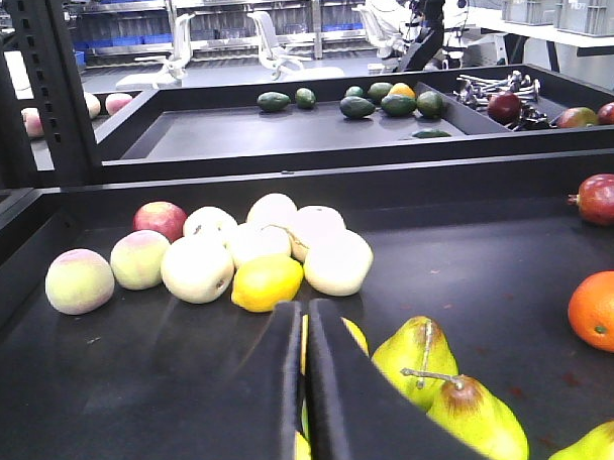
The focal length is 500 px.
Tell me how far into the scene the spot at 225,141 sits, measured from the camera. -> 1247 mm
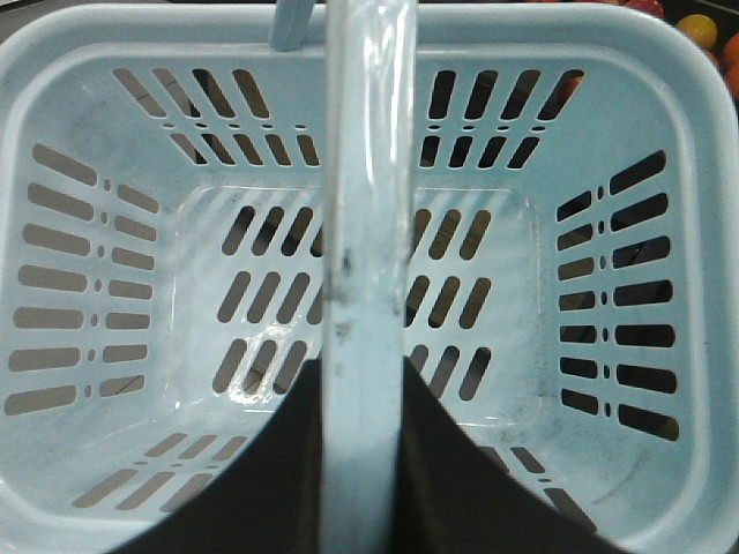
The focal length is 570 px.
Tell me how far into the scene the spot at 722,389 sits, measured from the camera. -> 189 mm
